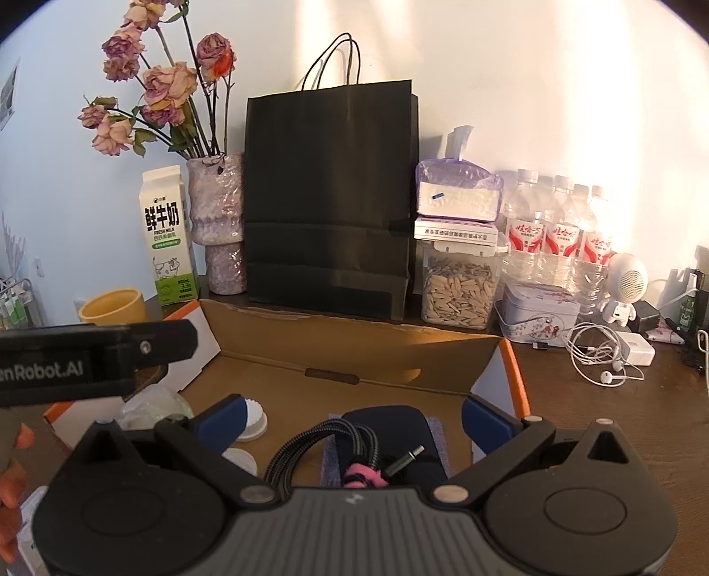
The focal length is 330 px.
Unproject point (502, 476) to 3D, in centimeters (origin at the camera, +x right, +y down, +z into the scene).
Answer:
(3.2, 3.4, 6.0)

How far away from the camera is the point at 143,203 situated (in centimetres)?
42.6

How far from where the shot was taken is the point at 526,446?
72mm

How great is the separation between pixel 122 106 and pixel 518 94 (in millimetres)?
887

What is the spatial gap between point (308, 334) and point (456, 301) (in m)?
0.212

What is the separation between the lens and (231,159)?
440 mm

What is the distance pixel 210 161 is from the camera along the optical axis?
428 mm

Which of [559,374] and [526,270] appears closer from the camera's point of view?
[559,374]

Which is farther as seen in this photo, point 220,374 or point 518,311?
point 518,311

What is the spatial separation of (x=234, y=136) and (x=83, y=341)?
22.93 inches

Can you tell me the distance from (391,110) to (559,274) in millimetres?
344

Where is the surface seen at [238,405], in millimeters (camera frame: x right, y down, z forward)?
(-43, 32, 114)

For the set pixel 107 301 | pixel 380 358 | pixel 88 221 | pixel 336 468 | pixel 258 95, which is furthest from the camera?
pixel 88 221

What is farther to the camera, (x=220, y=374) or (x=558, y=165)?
(x=558, y=165)

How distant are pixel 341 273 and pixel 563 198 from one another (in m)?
0.363

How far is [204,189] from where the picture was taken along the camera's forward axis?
0.453 m

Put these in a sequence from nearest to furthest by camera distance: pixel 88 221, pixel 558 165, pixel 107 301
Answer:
pixel 107 301 < pixel 558 165 < pixel 88 221

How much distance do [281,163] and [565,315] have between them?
448mm

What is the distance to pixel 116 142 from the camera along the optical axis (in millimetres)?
359

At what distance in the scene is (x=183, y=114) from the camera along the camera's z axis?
362 millimetres

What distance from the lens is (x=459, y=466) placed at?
0.232 metres

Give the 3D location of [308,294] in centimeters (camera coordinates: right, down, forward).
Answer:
(-7.1, -3.7, 49.5)

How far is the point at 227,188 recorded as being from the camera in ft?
1.503
